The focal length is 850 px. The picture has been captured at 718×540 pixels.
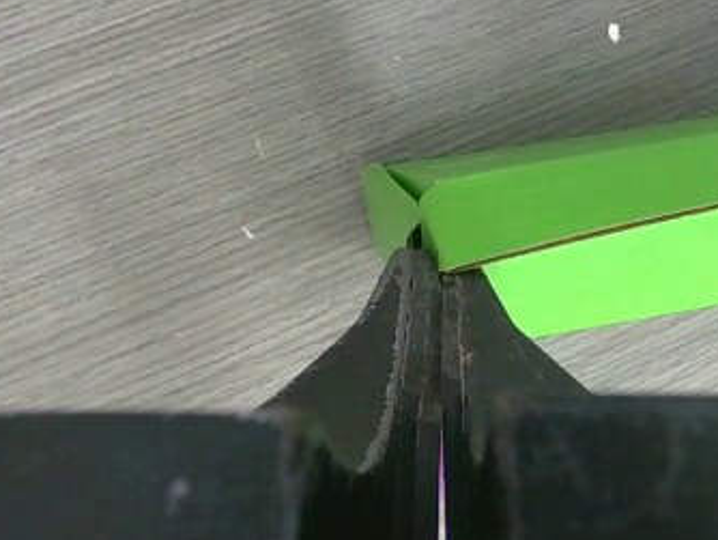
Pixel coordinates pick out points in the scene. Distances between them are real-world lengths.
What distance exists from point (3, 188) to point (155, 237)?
0.126ft

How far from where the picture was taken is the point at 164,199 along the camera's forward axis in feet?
0.73

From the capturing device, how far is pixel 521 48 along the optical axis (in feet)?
0.73

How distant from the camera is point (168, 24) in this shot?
0.21m

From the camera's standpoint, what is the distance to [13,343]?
0.752 feet

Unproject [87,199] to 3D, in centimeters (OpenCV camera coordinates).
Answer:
(-6.8, -1.8, 22.2)

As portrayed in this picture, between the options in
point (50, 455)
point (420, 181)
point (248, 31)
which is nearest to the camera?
point (50, 455)

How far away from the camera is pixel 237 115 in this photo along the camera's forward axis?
0.22m

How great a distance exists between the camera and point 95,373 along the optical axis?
23.4cm

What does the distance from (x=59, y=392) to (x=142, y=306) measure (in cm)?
3.1

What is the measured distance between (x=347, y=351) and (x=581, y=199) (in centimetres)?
5.9

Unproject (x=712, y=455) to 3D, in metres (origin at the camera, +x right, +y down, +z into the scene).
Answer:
(0.014, 0.007, 0.033)

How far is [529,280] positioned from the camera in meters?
0.15

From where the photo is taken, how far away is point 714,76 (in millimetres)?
229

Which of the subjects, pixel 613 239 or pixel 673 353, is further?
pixel 673 353

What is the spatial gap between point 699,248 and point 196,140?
0.13 m

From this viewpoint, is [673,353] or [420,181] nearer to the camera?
[420,181]

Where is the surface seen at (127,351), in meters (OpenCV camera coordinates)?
(-0.060, 0.021, 0.233)

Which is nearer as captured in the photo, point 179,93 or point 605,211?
point 605,211

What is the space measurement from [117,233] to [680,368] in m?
0.17

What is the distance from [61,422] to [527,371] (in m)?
0.06

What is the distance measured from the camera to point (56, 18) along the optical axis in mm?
210

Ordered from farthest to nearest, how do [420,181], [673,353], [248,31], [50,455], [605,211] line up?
[673,353], [248,31], [420,181], [605,211], [50,455]
